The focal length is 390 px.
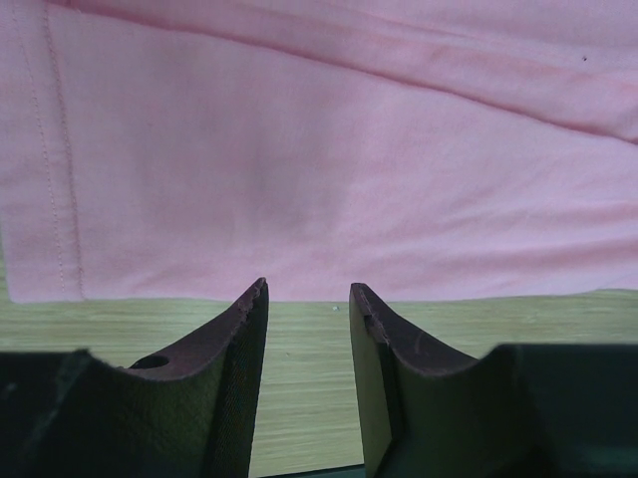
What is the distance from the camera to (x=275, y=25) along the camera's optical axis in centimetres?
12.7

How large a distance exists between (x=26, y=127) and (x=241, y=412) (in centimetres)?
11.7

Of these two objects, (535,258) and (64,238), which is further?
(535,258)

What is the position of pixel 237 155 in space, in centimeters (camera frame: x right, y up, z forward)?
(-3.2, 3.3, 15.1)

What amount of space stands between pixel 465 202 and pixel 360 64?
8.9 centimetres

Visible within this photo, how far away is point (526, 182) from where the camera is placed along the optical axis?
0.637 feet

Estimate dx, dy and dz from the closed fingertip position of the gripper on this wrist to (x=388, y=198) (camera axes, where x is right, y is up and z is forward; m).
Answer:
(0.035, 0.038, 0.031)

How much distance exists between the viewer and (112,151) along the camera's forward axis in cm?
13.9

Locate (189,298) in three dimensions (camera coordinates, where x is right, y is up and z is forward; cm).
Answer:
(-6.2, -2.7, 18.7)

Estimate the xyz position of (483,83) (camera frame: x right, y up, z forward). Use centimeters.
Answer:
(6.6, 6.4, 15.7)

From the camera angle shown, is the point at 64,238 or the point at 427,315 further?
the point at 427,315

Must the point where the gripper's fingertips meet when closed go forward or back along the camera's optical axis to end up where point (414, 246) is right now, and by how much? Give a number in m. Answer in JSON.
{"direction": "forward", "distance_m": 0.053}

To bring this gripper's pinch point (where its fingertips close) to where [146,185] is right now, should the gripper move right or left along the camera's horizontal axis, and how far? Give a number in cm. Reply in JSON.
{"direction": "left", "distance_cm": 6.3}

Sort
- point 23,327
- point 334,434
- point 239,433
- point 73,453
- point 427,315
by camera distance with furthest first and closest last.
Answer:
point 334,434 → point 427,315 → point 23,327 → point 239,433 → point 73,453

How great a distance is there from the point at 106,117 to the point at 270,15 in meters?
0.065

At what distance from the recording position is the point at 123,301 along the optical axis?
179mm

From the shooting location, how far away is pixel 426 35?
14.1 cm

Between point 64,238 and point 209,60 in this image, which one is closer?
point 209,60

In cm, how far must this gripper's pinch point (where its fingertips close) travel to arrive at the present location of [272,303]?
5.9

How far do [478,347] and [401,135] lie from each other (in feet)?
0.601

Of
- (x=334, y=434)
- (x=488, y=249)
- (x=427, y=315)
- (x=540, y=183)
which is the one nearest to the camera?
(x=540, y=183)

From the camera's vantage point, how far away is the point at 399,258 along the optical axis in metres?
0.205

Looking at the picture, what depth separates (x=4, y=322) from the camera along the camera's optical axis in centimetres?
17.1

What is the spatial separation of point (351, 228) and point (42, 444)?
0.162 metres

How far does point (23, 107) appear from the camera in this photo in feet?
0.407

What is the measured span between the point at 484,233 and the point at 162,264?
6.40 inches

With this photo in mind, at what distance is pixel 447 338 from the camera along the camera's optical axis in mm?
260
